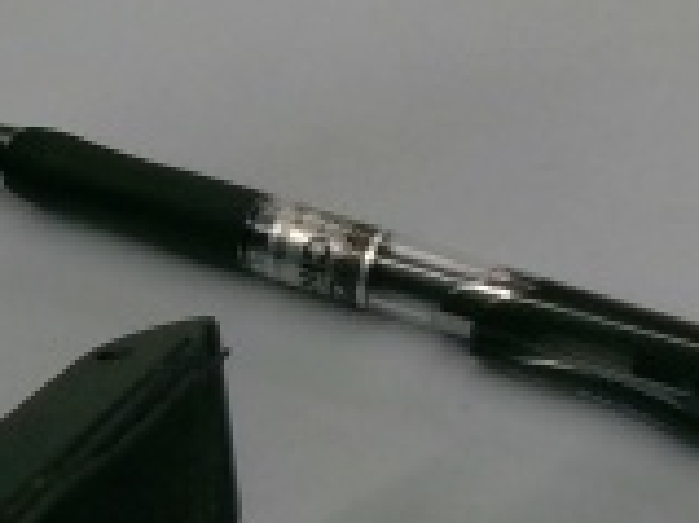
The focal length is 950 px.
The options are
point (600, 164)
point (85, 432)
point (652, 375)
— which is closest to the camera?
point (85, 432)

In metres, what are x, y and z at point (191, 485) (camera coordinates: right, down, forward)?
(-0.013, 0.019, 0.085)

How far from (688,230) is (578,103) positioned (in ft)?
0.104

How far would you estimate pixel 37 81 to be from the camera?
6.91 inches

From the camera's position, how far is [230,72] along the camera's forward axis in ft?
0.569

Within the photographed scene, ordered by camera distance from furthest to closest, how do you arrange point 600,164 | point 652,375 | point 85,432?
point 600,164 > point 652,375 > point 85,432

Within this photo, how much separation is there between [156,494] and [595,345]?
6.9 cm

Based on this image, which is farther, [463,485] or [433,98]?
[433,98]

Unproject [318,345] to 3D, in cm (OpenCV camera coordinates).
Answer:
(-0.4, 1.2, 14.1)

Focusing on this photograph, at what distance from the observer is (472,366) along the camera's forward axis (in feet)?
0.449

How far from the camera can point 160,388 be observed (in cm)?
8.2

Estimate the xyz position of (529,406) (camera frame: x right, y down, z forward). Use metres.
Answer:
(0.026, 0.021, 0.132)

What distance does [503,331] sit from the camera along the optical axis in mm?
132

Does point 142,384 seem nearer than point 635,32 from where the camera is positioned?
Yes

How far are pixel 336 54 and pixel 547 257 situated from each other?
5.6 centimetres

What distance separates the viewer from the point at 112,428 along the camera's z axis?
2.98 inches

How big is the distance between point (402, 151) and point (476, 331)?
40 millimetres

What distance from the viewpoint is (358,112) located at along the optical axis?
0.166 meters

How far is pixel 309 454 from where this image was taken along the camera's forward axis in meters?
0.132

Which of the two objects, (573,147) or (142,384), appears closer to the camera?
(142,384)

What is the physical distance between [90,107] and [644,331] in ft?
0.327

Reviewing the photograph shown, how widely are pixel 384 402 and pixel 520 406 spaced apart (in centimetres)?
1.9

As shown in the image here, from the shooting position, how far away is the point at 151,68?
17.5 centimetres
